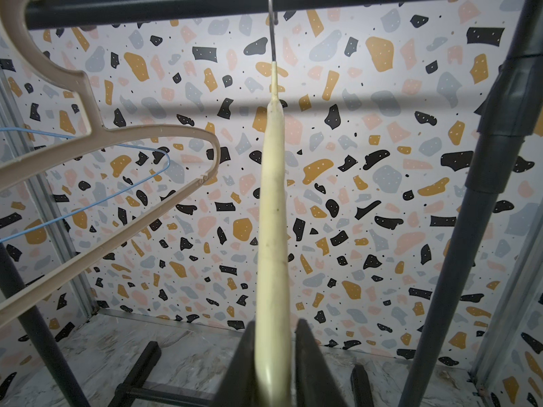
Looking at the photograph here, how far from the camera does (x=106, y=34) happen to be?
0.49 m

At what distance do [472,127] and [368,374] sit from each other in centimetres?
56.4

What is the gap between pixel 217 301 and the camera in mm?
705

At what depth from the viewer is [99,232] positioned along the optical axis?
0.70 meters

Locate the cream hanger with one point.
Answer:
[274, 211]

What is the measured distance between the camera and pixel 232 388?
0.06 metres

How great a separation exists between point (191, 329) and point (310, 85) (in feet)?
2.37

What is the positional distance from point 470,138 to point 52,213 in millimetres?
1045

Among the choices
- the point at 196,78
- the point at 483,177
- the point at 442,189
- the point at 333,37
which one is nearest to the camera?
the point at 483,177

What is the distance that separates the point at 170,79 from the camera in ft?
1.63

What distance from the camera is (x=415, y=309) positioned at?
0.54 meters

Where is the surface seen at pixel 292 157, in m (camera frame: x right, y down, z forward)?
(0.044, -0.091, 0.482)

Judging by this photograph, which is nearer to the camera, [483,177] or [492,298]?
[483,177]

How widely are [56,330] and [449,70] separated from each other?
1188 mm

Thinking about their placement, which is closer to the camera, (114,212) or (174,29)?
(174,29)

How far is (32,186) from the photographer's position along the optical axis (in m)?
0.64

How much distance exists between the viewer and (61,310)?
744 millimetres

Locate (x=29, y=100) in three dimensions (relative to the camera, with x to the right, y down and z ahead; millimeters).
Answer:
(-595, -236, 575)
